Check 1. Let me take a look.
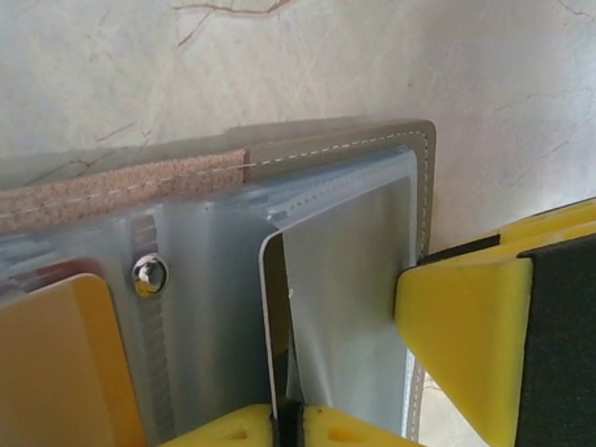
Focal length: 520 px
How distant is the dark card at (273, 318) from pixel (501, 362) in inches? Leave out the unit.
1.6
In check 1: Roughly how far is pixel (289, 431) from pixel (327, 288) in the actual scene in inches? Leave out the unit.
1.1
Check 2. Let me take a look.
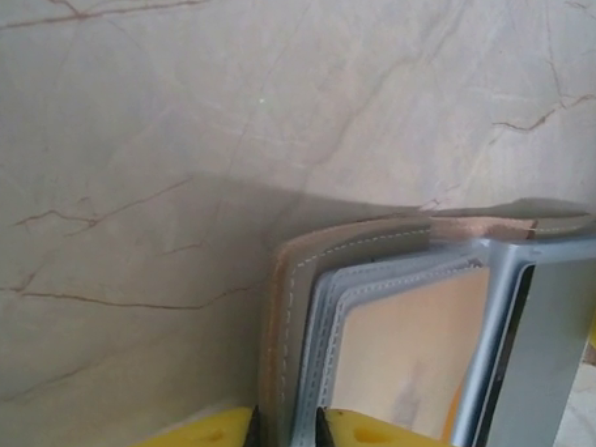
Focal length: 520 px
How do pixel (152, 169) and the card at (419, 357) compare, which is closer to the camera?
pixel (152, 169)
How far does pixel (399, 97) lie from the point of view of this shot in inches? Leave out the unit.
4.4
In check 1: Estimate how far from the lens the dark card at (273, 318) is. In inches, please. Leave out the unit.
3.4
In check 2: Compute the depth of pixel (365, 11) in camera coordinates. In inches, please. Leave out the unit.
3.9
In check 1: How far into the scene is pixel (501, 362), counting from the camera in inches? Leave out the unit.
3.4
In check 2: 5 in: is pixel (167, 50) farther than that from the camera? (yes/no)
No.
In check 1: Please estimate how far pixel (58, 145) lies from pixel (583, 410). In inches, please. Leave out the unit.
3.5
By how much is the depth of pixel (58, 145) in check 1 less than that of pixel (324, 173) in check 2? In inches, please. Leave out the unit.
1.4
